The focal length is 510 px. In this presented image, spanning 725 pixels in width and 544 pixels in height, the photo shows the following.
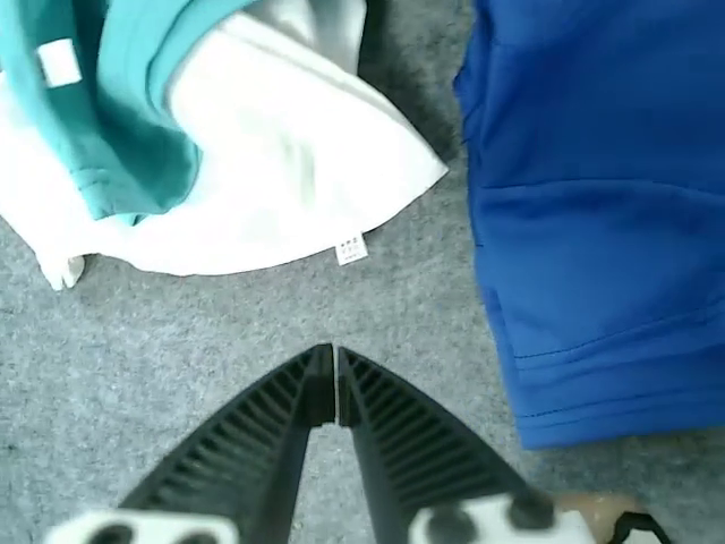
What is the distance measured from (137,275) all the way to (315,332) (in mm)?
100

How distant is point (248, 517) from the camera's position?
0.256ft

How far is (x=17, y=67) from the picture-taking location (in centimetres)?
17.5

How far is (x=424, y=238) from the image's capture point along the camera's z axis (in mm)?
243

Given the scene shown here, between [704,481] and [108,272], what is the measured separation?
311 millimetres

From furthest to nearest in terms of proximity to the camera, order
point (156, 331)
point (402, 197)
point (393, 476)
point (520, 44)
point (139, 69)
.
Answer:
point (156, 331) > point (402, 197) > point (520, 44) > point (139, 69) > point (393, 476)

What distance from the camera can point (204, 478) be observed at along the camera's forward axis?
8.6 cm

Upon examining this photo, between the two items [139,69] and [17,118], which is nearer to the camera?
[139,69]

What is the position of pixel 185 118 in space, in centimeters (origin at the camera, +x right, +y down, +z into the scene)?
(-6.1, -5.4, 17.9)

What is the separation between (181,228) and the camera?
0.737 feet

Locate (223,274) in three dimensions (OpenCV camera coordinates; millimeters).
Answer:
(-70, 1, 262)

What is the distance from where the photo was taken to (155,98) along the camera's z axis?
0.171 m

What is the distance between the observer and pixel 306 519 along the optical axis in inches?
10.78

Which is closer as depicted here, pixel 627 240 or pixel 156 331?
pixel 627 240

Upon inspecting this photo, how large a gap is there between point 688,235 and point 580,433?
99 mm

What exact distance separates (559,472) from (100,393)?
242mm

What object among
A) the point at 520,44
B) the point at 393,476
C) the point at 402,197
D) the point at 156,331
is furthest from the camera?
the point at 156,331

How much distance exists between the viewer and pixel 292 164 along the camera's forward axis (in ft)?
0.654

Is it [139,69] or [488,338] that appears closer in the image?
[139,69]

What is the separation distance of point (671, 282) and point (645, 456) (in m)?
0.085

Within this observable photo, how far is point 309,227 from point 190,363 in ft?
0.351

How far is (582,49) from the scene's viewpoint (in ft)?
0.677

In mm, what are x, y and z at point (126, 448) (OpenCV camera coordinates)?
(-130, 97, 284)
